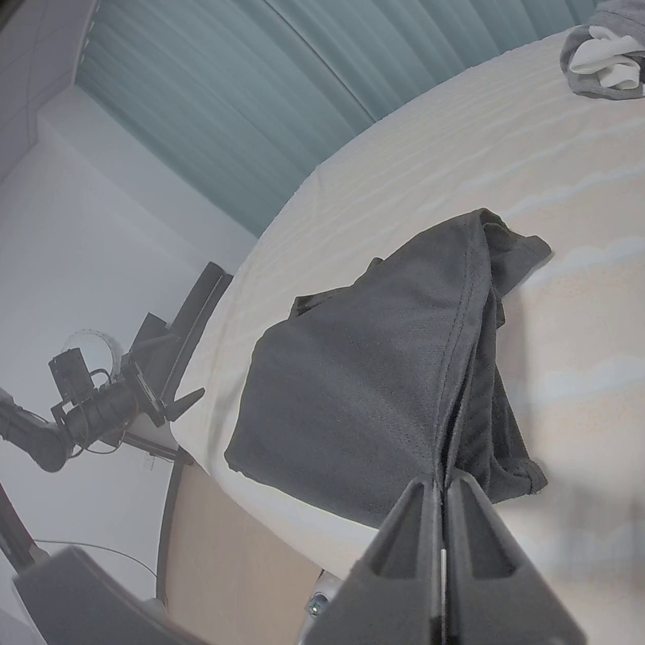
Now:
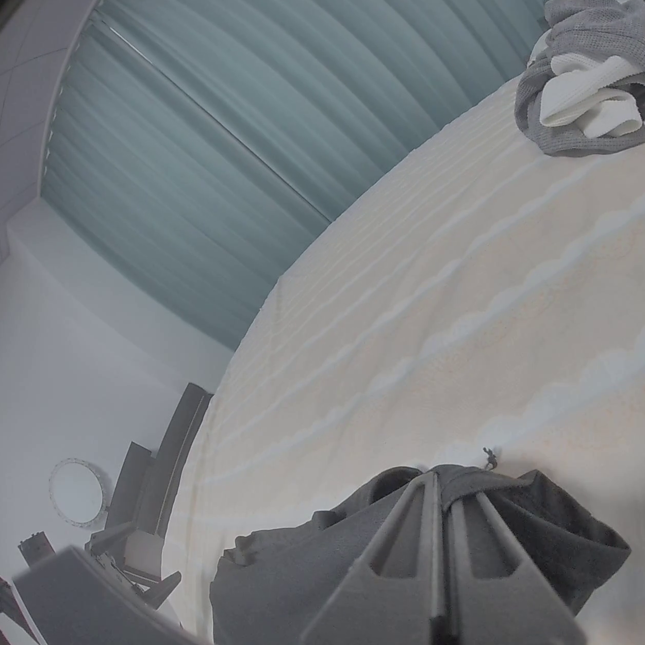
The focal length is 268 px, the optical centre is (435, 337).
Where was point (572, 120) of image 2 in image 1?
[593, 72]
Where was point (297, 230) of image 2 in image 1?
[341, 126]
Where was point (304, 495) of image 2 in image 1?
[352, 276]
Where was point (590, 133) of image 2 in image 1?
[603, 83]
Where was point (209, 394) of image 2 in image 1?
[228, 274]
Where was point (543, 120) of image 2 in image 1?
[572, 68]
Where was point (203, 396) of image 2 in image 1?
[222, 276]
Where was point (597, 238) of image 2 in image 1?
[578, 141]
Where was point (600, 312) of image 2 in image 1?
[564, 170]
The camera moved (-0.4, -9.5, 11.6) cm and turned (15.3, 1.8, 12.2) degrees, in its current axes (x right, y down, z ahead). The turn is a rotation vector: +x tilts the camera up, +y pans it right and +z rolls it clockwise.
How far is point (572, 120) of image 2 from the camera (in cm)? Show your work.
Match in image 1: (593, 72)
Lens distortion: too large to triangulate
Estimated depth ~ 18.0 cm
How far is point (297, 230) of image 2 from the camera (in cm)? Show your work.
Match in image 1: (341, 126)
Lens distortion: too large to triangulate
Estimated depth ~ 145.1 cm
